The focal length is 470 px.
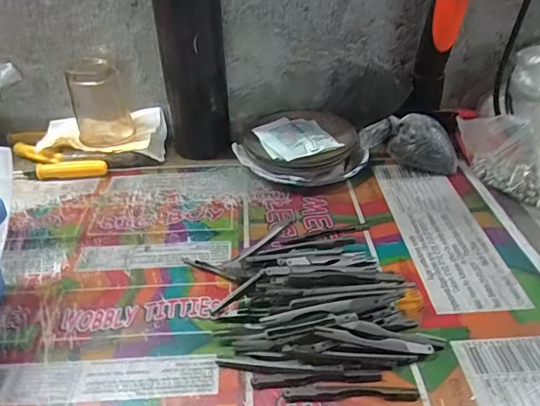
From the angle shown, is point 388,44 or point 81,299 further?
point 388,44

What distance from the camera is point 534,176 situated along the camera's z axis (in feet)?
1.422

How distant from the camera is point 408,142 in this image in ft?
1.530

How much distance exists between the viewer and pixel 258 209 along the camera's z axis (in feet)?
1.440

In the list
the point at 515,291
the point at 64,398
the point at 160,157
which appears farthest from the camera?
the point at 160,157

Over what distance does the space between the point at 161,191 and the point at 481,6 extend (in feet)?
1.308

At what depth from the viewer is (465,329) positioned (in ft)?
1.043

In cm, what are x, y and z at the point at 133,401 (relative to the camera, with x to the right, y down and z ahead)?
(-8.2, 11.8, 27.9)

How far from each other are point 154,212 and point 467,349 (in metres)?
0.284

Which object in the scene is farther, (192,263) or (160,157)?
(160,157)

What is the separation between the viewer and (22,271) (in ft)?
1.224

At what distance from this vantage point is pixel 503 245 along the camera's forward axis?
0.391m

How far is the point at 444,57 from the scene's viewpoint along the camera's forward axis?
49.1cm

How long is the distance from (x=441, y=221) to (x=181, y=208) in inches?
9.38

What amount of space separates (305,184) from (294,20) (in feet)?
0.612

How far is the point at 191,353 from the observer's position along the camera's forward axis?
1.001 feet

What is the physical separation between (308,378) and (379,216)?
0.615 feet

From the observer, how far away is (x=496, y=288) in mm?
350

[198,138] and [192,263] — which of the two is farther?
[198,138]

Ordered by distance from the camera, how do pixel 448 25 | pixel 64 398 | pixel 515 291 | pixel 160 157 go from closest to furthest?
pixel 64 398
pixel 515 291
pixel 448 25
pixel 160 157

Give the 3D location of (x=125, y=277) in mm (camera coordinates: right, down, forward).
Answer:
(-113, 58, 366)

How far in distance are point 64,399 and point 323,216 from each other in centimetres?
24.9

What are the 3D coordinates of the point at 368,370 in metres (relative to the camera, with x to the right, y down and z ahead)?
(0.061, 0.104, 0.290)
